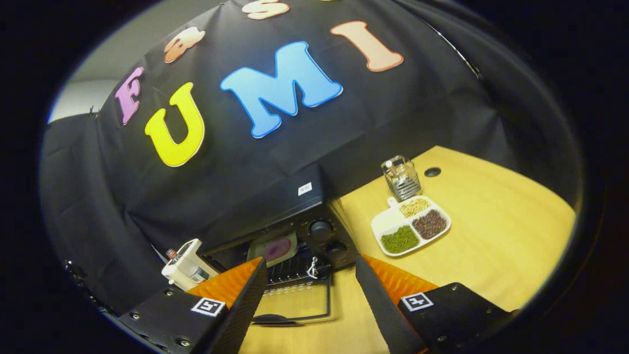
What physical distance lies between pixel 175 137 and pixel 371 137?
2.360 feet

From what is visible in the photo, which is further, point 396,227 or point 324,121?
point 324,121

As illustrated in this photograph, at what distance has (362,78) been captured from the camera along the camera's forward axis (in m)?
0.49

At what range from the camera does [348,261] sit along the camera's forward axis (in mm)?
324

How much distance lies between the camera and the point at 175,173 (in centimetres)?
58.3

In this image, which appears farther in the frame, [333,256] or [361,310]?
[333,256]

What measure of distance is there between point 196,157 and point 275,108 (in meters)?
0.35

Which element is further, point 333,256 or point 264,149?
point 264,149

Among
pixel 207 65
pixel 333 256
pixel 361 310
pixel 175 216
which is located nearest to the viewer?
pixel 361 310

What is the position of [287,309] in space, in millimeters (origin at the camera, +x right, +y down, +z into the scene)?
(-52, 309, 276)

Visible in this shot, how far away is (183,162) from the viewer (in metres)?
0.57

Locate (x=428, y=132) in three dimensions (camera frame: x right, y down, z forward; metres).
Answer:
(0.410, -0.184, 0.545)

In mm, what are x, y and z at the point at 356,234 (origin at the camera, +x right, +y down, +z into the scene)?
(107, 162, 428)

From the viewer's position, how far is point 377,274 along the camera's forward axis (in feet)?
0.34

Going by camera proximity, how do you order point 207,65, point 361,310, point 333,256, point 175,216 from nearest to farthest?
point 361,310, point 333,256, point 207,65, point 175,216

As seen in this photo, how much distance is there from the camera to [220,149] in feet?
1.83

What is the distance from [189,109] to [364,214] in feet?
2.37

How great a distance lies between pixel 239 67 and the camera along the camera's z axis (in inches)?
18.57

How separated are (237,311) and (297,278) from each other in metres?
0.28

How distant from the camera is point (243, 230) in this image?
31.6cm

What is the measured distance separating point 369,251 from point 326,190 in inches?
7.22

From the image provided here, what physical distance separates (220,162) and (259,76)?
0.36 m

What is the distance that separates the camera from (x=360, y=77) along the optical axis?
1.617 ft
